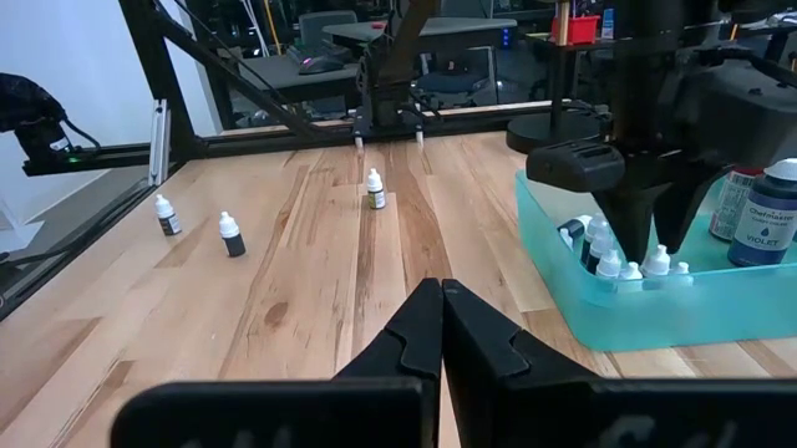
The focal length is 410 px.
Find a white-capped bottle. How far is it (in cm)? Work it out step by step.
Position in the image: (167, 217)
Edges: (160, 195), (173, 234)
Apparent size = sqrt((173 - 160)^2 + (234 - 195)^2) = 41 px
True size: about 4.7 cm
Depth = focal length * true size / apparent size = 410 * 4.7 / 41 = 47.0 cm
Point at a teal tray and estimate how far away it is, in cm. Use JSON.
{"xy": [631, 315], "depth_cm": 25.8}
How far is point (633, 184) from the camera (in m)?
0.26
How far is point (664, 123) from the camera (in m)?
0.24
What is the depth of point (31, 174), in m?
0.71
